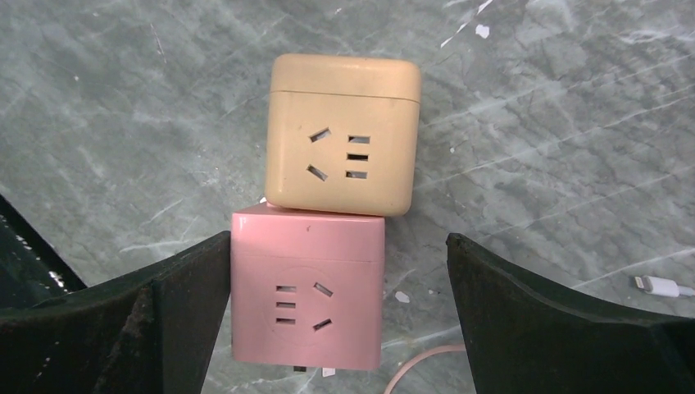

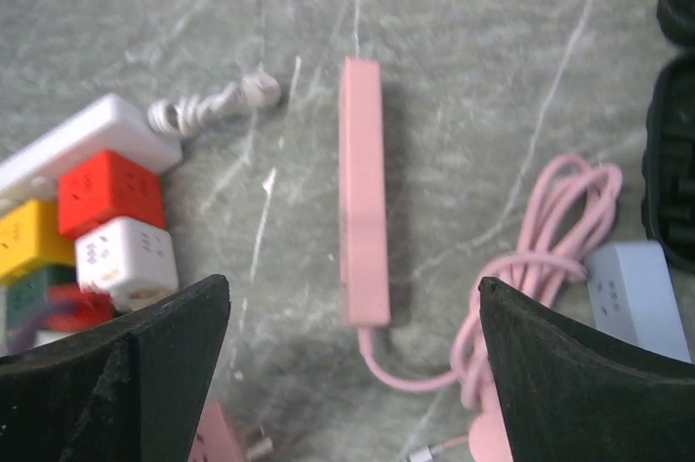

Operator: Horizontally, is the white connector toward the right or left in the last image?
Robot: Left
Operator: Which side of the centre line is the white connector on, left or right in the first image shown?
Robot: Right
